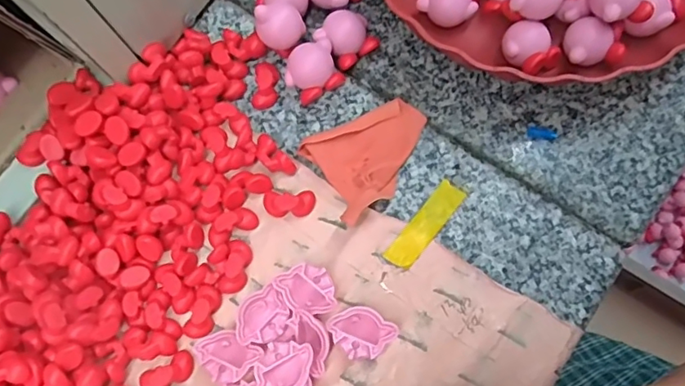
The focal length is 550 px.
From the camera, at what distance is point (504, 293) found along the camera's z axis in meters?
0.315

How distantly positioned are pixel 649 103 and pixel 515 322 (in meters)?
0.170

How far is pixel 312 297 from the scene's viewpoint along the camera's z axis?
0.312m

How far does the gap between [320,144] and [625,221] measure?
19.3 centimetres

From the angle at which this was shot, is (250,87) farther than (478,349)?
Yes

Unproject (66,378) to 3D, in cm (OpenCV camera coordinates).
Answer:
(-14.9, 10.0, 29.6)

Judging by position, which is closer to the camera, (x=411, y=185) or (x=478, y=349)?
(x=478, y=349)

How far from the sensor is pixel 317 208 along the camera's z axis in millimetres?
337

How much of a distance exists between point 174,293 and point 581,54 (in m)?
0.285

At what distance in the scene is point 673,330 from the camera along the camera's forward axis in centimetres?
100.7

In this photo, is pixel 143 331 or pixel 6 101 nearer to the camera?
pixel 143 331

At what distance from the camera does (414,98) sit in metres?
0.366

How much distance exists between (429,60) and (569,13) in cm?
9.2

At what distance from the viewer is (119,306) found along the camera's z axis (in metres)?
0.317

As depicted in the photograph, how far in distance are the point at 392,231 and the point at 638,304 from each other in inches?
34.39

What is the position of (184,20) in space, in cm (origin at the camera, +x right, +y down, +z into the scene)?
(-10.5, -11.5, 37.0)

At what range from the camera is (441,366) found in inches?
12.09

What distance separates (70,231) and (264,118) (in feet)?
0.445

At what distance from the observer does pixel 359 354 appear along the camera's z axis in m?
0.301

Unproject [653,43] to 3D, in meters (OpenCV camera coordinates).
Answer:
(0.199, -0.095, 0.348)

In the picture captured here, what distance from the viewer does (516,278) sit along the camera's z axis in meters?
0.321
